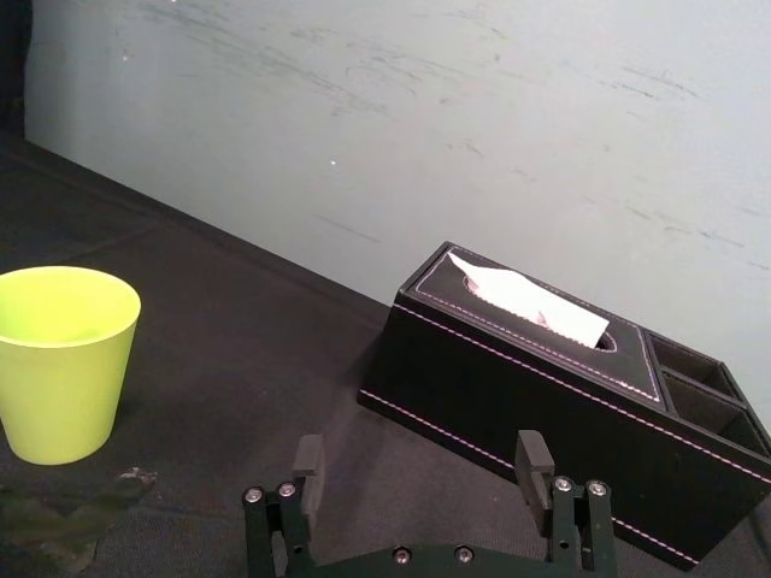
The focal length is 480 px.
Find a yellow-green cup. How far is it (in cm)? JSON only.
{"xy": [60, 363], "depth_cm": 19.3}
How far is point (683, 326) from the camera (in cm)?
63.0
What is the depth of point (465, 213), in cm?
67.4
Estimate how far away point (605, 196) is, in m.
0.604
